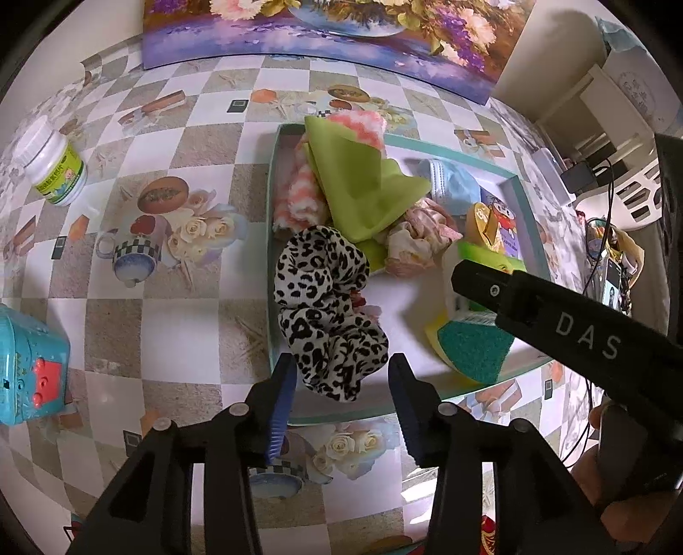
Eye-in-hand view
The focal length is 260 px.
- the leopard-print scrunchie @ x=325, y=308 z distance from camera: 14.5 cm.
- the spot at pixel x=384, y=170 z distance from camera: 19.1 cm.
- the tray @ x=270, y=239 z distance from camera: 16.9 cm.
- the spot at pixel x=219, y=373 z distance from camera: 16.6 cm.
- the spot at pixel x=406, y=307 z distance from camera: 20.7 cm.
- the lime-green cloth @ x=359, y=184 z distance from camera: 16.9 cm.
